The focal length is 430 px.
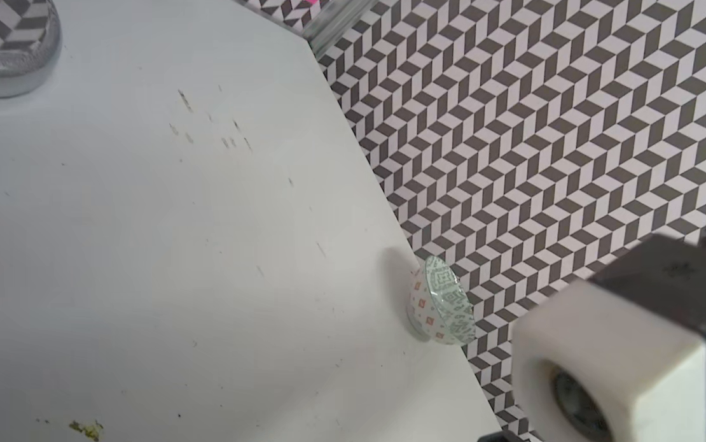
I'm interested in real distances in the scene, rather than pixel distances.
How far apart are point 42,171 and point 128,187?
4.9cm

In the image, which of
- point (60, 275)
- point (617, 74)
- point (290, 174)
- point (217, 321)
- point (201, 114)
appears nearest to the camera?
point (60, 275)

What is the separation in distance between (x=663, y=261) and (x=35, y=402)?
266 mm

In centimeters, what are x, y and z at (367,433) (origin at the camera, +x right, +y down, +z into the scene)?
(1.5, 18.6, 37.5)

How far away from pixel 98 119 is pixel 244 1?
339 millimetres

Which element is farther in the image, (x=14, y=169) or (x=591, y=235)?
(x=591, y=235)

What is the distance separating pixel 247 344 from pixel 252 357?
0.42 inches

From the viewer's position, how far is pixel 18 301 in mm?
236

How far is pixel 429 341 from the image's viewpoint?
56.2 cm

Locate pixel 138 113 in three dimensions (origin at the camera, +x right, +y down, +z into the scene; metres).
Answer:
(-0.161, -0.073, 0.369)

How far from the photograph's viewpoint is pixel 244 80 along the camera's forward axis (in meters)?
0.519

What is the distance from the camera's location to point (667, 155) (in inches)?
21.04

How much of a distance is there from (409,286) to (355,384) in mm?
177

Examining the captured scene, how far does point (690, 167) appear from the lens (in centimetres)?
52.2

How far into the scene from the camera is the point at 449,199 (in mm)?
685

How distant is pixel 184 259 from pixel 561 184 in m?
0.514

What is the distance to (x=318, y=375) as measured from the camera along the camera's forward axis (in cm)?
36.6

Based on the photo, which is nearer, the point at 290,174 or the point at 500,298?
the point at 290,174

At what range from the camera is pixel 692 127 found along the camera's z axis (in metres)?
0.519

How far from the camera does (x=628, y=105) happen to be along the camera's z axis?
1.821 ft

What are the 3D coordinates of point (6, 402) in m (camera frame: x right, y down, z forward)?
(-0.157, 0.080, 0.209)

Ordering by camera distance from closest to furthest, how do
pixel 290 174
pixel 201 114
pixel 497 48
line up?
pixel 201 114 < pixel 290 174 < pixel 497 48

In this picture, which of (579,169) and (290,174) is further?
(579,169)
